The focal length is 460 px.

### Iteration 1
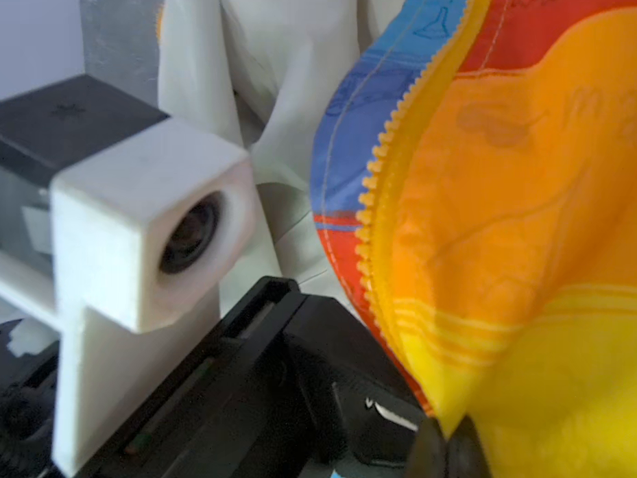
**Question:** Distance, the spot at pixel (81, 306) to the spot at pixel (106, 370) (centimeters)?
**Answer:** approx 2.4 cm


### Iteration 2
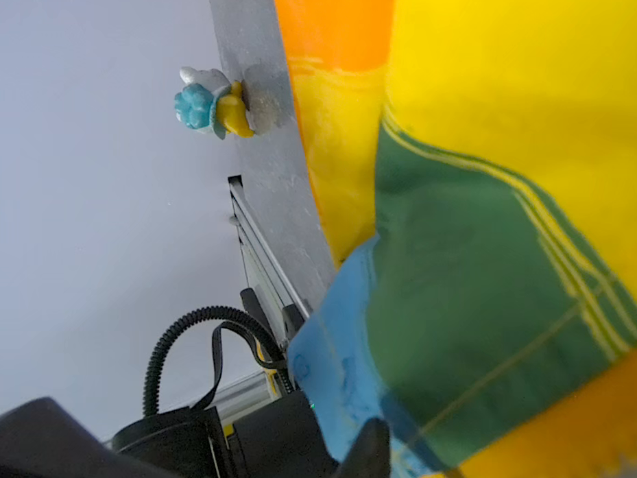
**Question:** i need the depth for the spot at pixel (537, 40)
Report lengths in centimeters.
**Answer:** About 5.7 cm.

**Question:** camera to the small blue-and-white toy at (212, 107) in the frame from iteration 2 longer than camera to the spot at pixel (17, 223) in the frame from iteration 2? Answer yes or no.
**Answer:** No


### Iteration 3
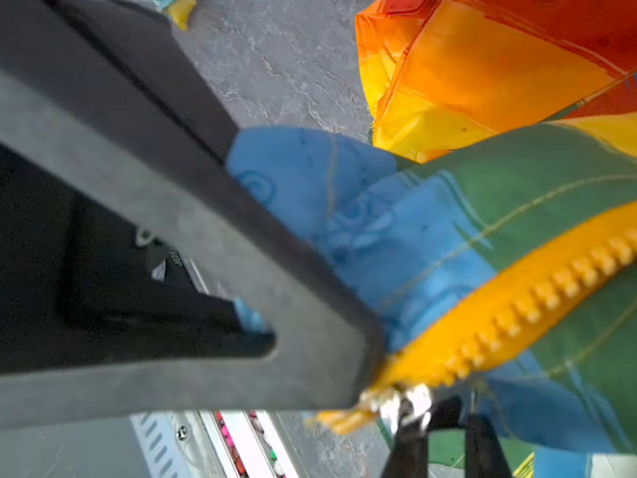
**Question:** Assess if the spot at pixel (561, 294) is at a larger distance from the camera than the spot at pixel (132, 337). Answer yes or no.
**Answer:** No


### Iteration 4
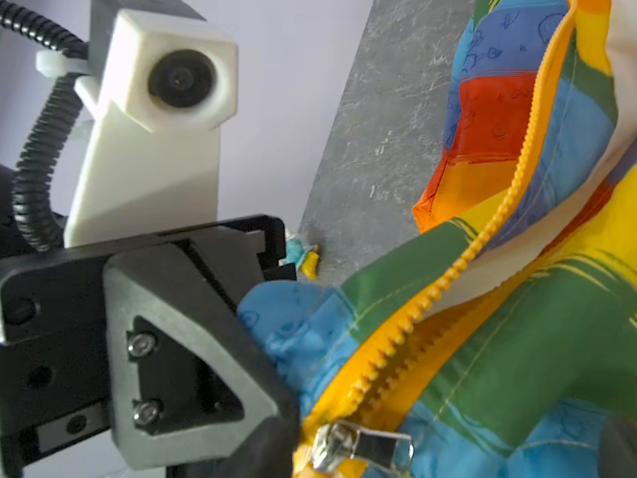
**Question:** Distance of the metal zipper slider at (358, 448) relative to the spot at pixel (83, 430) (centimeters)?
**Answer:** About 11.2 cm.

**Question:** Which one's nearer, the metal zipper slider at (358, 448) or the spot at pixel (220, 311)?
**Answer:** Closer: the metal zipper slider at (358, 448)

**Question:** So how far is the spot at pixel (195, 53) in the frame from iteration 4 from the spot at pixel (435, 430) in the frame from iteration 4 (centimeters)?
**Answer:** Best guess: 12.6 cm.

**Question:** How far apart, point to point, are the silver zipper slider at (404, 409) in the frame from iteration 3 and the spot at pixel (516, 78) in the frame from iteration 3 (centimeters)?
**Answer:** roughly 20.1 cm

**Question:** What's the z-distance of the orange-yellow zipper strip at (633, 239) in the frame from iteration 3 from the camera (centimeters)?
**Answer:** It's roughly 6.3 cm from the lens.

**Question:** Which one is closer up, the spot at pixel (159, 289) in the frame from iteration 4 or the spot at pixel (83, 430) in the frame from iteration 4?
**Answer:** Pretty sure it's the spot at pixel (159, 289) in the frame from iteration 4.

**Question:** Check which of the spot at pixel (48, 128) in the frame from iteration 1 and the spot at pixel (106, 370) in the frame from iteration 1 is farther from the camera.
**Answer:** It would be the spot at pixel (106, 370) in the frame from iteration 1.

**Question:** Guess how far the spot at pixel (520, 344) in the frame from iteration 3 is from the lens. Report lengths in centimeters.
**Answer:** It's about 7.4 cm away.

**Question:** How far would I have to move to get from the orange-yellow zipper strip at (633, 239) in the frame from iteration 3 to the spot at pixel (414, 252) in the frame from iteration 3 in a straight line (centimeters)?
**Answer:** approx 3.5 cm

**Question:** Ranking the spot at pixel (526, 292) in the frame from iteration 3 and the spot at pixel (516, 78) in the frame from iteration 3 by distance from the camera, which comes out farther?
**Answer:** The spot at pixel (516, 78) in the frame from iteration 3 is further.

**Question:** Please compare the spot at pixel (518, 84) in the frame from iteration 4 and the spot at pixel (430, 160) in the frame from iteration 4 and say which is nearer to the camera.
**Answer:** The spot at pixel (518, 84) in the frame from iteration 4 is closer to the camera.

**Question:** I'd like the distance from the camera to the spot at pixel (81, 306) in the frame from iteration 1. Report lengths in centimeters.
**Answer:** Depth: 9.8 cm.

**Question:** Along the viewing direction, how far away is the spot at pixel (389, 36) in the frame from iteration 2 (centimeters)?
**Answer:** 8.4 cm, roughly.

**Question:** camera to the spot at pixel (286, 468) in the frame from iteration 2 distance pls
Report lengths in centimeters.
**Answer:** 31.8 cm.

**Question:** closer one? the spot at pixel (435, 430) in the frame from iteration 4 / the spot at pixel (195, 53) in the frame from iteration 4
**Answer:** The spot at pixel (435, 430) in the frame from iteration 4 is nearer.

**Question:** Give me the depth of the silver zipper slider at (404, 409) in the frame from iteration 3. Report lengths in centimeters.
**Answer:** Depth: 7.9 cm.

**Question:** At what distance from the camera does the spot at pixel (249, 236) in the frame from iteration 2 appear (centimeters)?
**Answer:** 55.0 cm, roughly.

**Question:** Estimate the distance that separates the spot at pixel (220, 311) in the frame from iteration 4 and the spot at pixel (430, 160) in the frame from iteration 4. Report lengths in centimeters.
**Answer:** Somewhere around 34.5 cm.

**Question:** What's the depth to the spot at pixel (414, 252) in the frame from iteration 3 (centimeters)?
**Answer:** Its depth is about 7.5 cm.

